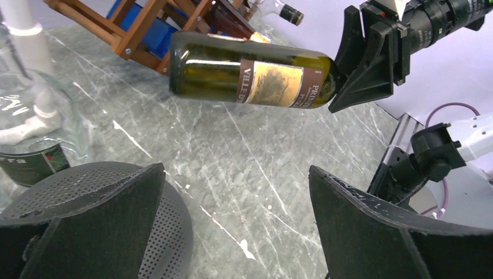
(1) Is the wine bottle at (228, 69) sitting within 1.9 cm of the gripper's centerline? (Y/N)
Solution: N.
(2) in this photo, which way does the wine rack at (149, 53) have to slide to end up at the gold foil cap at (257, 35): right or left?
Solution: Right.
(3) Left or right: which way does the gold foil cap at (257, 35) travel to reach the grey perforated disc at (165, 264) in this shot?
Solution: Left.
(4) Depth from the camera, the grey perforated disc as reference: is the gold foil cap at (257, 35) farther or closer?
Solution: Farther.
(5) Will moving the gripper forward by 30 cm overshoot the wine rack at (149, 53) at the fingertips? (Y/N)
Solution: Y.
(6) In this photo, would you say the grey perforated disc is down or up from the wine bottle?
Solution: Down.
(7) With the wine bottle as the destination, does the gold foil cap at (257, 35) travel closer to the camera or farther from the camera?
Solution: Closer.
